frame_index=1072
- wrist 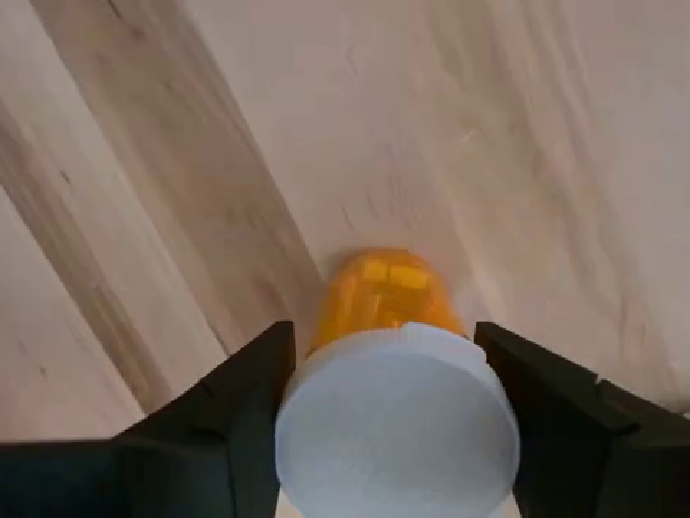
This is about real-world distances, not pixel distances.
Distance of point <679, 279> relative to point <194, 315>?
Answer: approximately 148 mm
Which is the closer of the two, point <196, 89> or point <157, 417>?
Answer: point <157, 417>
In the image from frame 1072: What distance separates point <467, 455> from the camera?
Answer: approximately 78 mm
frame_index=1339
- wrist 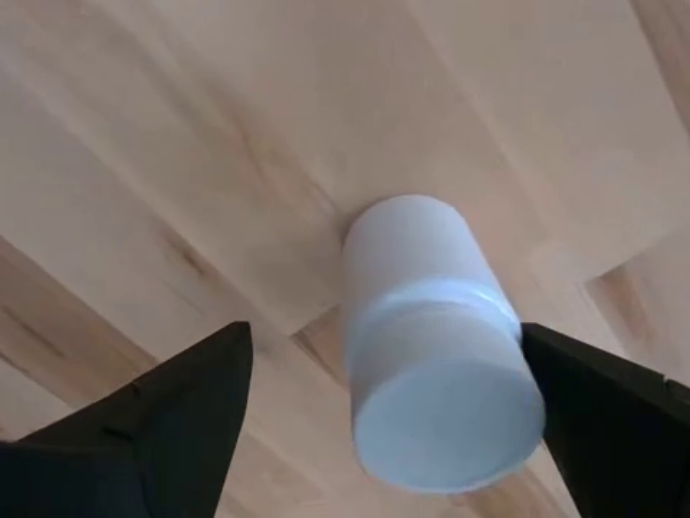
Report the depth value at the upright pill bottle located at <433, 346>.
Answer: approximately 80 mm
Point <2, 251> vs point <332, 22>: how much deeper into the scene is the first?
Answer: approximately 30 mm
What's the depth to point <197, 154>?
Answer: approximately 129 mm
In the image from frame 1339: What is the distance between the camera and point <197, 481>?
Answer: approximately 77 mm
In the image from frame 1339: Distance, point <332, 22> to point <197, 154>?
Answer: approximately 50 mm
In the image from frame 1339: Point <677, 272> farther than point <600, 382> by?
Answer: approximately 72 mm
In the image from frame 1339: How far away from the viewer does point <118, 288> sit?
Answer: approximately 150 mm
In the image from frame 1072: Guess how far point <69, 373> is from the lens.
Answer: approximately 174 mm
